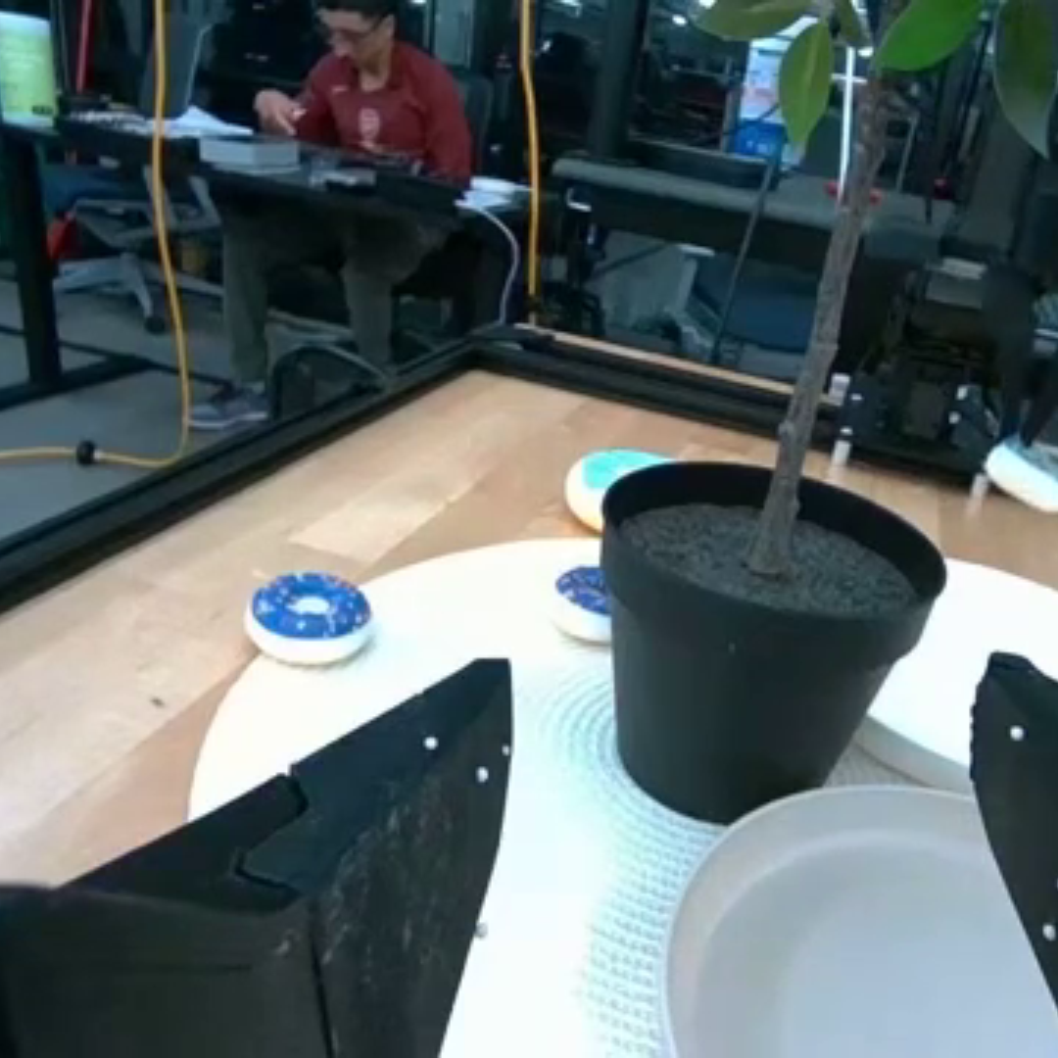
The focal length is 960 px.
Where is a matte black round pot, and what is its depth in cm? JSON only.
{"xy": [747, 677], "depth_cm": 30.1}
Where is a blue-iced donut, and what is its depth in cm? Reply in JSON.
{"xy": [310, 612], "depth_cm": 38.8}
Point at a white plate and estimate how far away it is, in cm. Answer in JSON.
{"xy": [844, 944], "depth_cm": 29.6}
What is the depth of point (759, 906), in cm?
30.1
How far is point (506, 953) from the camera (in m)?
0.276
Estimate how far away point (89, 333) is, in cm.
307.4
